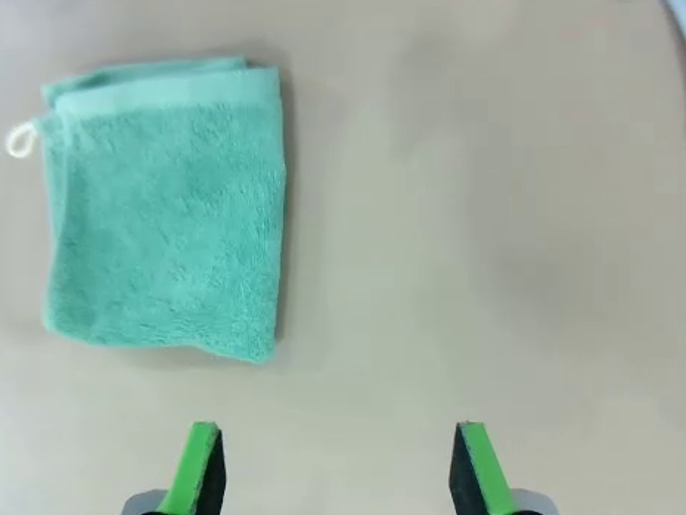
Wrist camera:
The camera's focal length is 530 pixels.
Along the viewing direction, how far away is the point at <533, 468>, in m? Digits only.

0.313

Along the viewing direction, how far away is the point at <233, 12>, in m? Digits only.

0.304

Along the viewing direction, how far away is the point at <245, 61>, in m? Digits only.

0.308

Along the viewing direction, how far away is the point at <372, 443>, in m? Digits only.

0.340

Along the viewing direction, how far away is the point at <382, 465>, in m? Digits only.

0.341

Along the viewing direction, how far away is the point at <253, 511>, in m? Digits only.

0.378

